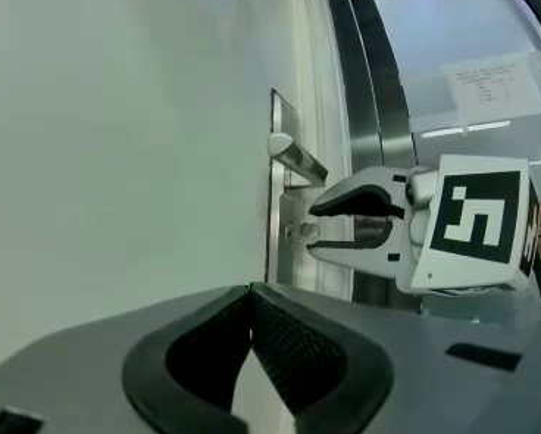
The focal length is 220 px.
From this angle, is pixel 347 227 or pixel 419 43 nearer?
pixel 347 227

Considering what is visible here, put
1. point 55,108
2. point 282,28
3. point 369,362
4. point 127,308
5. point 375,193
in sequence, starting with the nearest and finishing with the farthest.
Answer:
point 369,362, point 55,108, point 127,308, point 375,193, point 282,28

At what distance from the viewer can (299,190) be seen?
1.019 feet

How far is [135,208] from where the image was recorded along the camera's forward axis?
0.131 m

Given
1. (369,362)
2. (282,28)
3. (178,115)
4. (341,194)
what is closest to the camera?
(369,362)

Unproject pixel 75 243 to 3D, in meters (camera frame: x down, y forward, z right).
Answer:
(0.019, 0.098, -0.107)

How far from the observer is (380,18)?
649 millimetres

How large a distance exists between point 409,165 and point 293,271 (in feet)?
1.792

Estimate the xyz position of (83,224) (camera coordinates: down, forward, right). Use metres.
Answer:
(0.008, 0.101, -0.105)

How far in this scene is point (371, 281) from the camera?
0.565 m

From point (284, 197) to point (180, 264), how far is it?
15.9 cm

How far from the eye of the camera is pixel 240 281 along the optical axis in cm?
23.0

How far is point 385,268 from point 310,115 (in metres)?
0.274

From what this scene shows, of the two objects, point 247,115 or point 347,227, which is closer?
point 247,115

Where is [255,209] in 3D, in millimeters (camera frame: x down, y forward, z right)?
(-8, 250, -17)

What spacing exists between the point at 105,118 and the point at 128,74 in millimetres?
39

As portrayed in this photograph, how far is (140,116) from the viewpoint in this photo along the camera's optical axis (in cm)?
12.7

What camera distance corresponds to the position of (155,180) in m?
0.142

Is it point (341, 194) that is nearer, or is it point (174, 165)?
point (174, 165)

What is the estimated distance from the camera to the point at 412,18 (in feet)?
1.942

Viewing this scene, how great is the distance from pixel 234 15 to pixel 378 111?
24.42 inches

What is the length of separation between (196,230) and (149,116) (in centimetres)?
9.7

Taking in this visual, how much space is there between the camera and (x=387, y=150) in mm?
648
